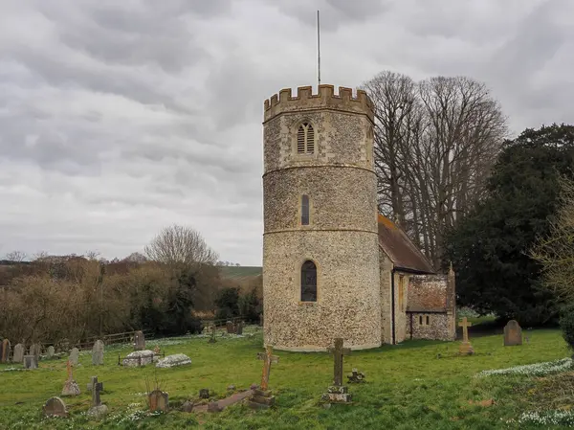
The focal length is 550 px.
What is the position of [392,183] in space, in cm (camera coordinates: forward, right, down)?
(3556, 686, -205)

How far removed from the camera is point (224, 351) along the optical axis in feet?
73.7

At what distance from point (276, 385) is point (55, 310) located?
56.8 ft

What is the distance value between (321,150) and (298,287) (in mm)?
5205

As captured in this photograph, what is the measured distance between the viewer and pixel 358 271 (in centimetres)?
2038

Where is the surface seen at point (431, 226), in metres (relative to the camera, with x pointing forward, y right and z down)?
(34.94, 9.24, 0.73)

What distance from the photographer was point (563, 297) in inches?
879

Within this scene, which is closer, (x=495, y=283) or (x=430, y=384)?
(x=430, y=384)

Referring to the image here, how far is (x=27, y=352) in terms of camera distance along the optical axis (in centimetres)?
2484

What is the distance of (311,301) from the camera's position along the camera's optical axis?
20.2 meters

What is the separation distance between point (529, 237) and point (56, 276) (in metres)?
36.6

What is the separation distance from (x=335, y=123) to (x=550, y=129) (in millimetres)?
14278

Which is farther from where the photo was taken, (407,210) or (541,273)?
(407,210)

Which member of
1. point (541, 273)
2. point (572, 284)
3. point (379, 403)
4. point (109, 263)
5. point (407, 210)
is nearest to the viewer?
point (379, 403)

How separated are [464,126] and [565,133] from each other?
791 cm

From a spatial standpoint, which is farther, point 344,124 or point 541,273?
point 541,273

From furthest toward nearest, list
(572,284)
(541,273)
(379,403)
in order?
1. (541,273)
2. (572,284)
3. (379,403)

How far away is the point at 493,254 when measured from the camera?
2648 centimetres

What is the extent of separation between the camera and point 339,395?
11141mm

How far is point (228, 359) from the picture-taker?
65.9 feet

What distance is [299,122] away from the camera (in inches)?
826

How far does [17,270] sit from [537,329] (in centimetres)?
4285

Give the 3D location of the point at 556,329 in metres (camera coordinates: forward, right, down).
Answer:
(24.59, 12.09, 5.15)
